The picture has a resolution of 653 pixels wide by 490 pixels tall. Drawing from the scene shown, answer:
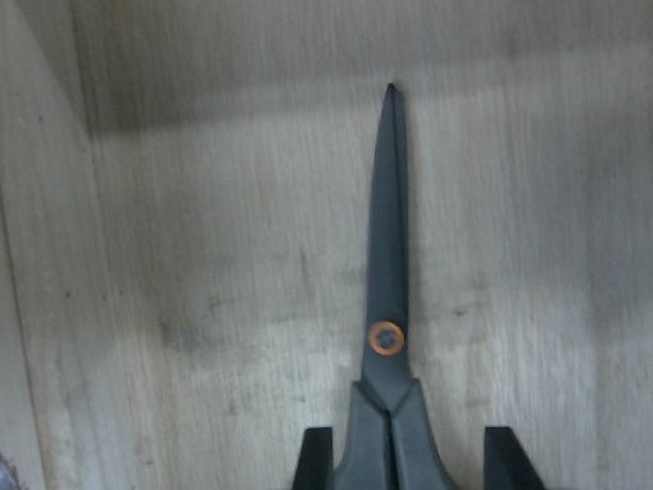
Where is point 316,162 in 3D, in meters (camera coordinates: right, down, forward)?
(-0.003, -0.027, 0.196)

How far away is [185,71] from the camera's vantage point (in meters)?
0.197

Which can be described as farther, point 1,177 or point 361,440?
point 361,440

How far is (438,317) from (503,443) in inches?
2.32

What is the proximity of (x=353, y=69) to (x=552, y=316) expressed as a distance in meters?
0.105

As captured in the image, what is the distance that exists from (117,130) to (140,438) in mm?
105

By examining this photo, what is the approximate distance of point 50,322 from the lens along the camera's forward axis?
170mm

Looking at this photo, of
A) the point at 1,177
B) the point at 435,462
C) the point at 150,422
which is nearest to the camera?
the point at 1,177

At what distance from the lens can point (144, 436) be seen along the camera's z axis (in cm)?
20.8

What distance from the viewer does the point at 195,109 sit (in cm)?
19.8

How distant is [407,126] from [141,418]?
134mm

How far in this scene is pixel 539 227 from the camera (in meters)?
0.192

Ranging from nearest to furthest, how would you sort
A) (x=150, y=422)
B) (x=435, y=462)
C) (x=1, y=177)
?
(x=1, y=177) → (x=435, y=462) → (x=150, y=422)

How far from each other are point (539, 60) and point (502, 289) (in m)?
0.075

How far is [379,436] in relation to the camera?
186mm

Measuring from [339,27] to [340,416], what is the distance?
129 mm

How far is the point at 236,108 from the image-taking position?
197 mm

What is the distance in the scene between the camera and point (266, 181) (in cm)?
19.8

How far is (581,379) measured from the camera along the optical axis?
0.639 ft

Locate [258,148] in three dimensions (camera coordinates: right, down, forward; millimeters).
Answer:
(-22, -32, 197)

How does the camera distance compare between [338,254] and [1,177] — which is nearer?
[1,177]

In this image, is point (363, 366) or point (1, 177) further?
point (363, 366)

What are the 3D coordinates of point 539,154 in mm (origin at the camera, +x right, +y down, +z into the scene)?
(69, -30, 190)
